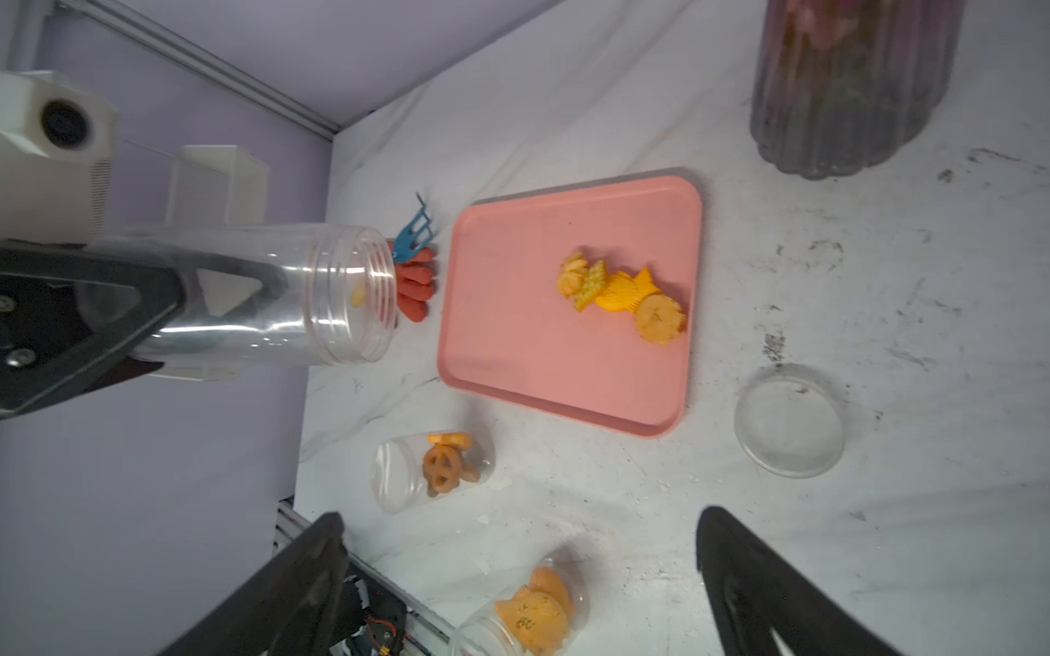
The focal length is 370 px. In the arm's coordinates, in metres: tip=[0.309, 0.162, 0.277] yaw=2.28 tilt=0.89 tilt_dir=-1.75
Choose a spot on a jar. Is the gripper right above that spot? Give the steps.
Jar: at (855, 60)
Spot straight below the gripper: (720, 438)
Error right in the picture ≈ 0.096 m
Error up in the picture ≈ 0.184 m
Picture right, in the arm's axes = (cos(yaw), sin(yaw)) = (cos(2.28), sin(2.28)) = (-0.651, 0.759)
Picture up, in the arm's axes = (-sin(yaw), cos(yaw)) = (-0.759, -0.651)
Move = error right * picture right + error up * picture up = 0.096 * (-0.651, 0.759) + 0.184 * (-0.759, -0.651) = (-0.202, -0.047) m
Goal = tip + move = (0.309, 0.162) + (-0.202, -0.047) = (0.107, 0.115) m
Length of the move = sqrt((-0.202)^2 + (-0.047)^2) = 0.207 m
Lined up (within 0.02 m)? 0.207 >= 0.02, so no
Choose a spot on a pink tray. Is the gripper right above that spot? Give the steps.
Pink tray: at (544, 356)
Spot straight below the gripper: (720, 438)
Error right in the picture ≈ -0.163 m
Error up in the picture ≈ 0.069 m
Picture right, in the arm's axes = (cos(yaw), sin(yaw)) = (cos(2.28), sin(2.28)) = (-0.651, 0.759)
Picture up, in the arm's axes = (-sin(yaw), cos(yaw)) = (-0.759, -0.651)
Move = error right * picture right + error up * picture up = -0.163 * (-0.651, 0.759) + 0.069 * (-0.759, -0.651) = (0.054, -0.169) m
Goal = tip + move = (0.309, 0.162) + (0.054, -0.169) = (0.363, -0.007) m
Length of the move = sqrt(0.054^2 + (-0.169)^2) = 0.177 m
Lined up (within 0.02 m)? 0.177 >= 0.02, so no
